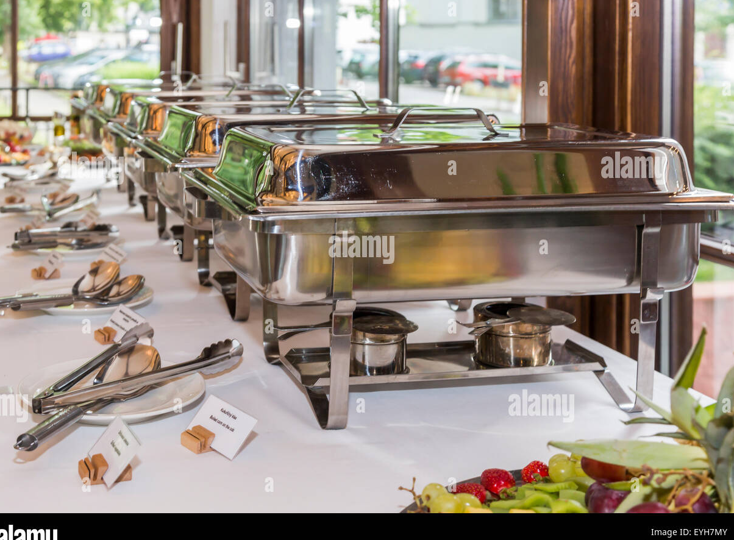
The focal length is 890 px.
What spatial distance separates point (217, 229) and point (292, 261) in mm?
327

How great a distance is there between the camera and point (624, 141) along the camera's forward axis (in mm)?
1220

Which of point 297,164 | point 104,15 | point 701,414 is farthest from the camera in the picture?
point 104,15

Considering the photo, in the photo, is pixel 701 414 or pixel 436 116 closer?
pixel 701 414

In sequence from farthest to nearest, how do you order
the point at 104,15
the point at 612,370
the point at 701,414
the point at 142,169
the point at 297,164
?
the point at 104,15, the point at 142,169, the point at 612,370, the point at 297,164, the point at 701,414

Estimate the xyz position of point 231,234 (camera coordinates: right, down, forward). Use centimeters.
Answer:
(-20, -5, 130)

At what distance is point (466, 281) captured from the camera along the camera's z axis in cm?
115

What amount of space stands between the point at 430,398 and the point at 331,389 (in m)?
0.20

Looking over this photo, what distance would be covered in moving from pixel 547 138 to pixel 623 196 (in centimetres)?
16

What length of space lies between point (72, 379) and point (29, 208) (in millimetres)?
1816

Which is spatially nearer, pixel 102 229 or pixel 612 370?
pixel 612 370

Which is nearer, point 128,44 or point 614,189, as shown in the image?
point 614,189

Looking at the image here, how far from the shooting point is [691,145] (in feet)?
5.57

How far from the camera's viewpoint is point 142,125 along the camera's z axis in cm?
241

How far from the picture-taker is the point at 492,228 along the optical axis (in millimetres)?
1140

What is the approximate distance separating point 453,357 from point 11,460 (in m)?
0.62

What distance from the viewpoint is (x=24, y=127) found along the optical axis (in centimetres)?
471

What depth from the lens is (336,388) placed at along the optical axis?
3.72 ft

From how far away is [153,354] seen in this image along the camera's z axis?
1.24 m

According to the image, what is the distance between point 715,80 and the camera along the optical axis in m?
1.64

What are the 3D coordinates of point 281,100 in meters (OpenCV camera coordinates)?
(-0.23, -0.47, 2.44)

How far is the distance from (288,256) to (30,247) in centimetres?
138

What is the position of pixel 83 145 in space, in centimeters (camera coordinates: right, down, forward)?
(-128, -56, 399)
